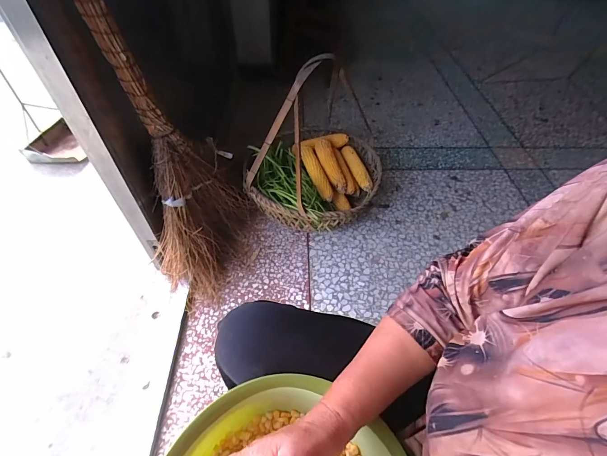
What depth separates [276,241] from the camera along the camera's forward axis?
3.431 feet

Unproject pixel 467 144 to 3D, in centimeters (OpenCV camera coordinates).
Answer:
(77.8, -39.3, 148.5)

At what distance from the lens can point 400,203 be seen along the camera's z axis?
1188 millimetres

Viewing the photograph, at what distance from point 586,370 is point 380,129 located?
1.427 metres

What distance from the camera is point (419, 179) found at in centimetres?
129.0

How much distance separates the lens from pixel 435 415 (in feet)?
0.854

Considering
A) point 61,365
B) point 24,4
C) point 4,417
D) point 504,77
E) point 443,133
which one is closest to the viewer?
point 24,4

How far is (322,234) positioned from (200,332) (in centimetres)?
48.1

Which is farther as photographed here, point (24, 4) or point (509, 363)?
point (24, 4)

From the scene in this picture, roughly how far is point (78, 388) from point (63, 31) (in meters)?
0.788

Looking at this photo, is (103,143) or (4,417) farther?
(4,417)

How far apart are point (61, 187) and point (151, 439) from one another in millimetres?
1037

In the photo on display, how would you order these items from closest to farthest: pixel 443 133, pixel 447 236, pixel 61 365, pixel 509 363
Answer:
pixel 509 363
pixel 61 365
pixel 447 236
pixel 443 133

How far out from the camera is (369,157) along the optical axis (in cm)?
114.7

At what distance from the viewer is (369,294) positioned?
3.042 feet

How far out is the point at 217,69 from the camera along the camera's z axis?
4.923 ft

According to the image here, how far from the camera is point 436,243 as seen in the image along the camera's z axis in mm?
1067

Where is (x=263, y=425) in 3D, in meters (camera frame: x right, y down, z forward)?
(-0.051, 0.253, 0.402)

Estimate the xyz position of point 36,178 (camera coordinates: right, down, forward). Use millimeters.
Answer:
(-1088, -202, 1279)

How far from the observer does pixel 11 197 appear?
1.277m

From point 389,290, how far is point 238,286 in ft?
1.478

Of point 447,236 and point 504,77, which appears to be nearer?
point 447,236

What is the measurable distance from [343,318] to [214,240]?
0.612m
